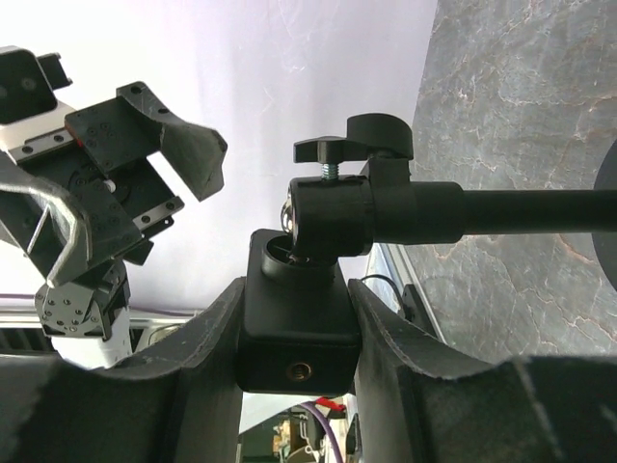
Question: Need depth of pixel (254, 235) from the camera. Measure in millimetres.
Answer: 147 millimetres.

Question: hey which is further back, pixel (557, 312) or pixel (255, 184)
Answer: Pixel (255, 184).

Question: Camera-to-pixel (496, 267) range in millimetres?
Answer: 312 millimetres.

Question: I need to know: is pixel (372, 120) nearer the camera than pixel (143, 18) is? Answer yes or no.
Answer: Yes.

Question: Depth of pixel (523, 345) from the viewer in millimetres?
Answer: 273 millimetres.

